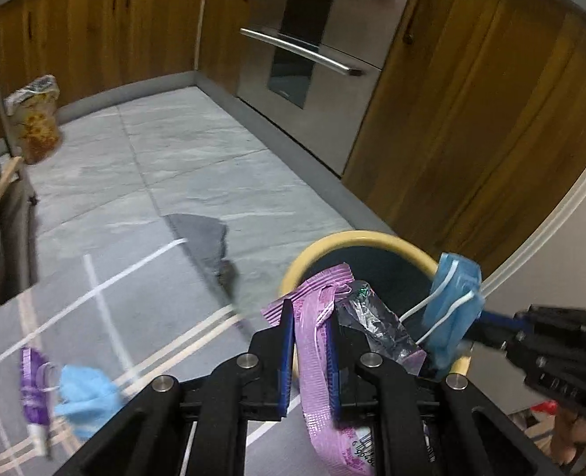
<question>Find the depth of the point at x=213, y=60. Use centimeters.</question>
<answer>Somewhere near 101.7 cm.</answer>
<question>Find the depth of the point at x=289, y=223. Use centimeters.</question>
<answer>Somewhere near 73.4 cm.</answer>
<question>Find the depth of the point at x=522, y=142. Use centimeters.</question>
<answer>Somewhere near 31.9 cm.</answer>
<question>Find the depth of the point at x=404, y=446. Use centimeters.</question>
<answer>Somewhere near 4.4 cm.</answer>
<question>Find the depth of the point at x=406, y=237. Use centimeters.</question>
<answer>Somewhere near 61.7 cm.</answer>
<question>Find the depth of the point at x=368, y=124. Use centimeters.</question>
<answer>Somewhere near 57.7 cm.</answer>
